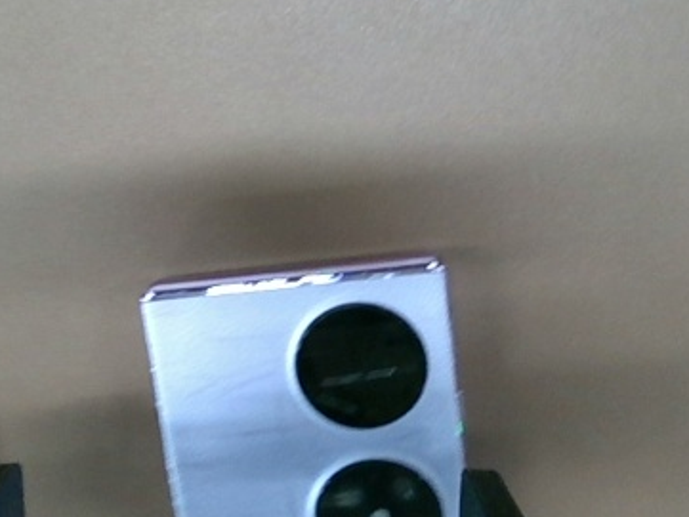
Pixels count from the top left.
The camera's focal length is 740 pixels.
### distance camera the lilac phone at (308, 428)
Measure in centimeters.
Roughly 18.5cm

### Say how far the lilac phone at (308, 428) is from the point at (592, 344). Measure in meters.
Roughly 0.076m

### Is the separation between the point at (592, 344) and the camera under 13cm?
No

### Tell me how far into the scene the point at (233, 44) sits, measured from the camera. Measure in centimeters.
Roughly 17.7cm

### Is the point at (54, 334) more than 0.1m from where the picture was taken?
Yes

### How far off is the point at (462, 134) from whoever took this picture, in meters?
Roughly 0.183m

